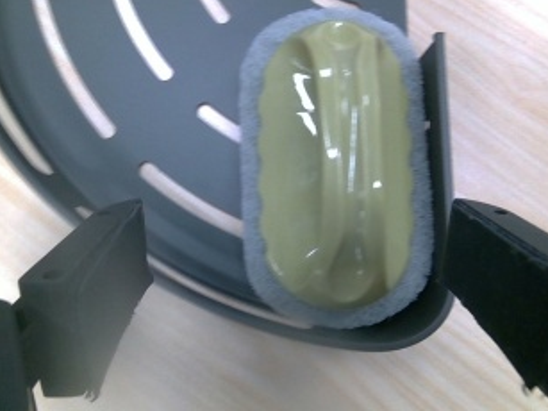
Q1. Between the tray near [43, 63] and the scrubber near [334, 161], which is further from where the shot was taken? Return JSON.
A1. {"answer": "tray"}

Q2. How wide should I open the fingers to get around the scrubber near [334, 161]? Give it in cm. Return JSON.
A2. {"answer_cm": 7.8}

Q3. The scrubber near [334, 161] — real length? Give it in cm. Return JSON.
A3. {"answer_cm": 13.6}

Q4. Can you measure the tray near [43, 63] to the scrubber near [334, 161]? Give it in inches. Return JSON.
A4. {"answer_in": 6.2}

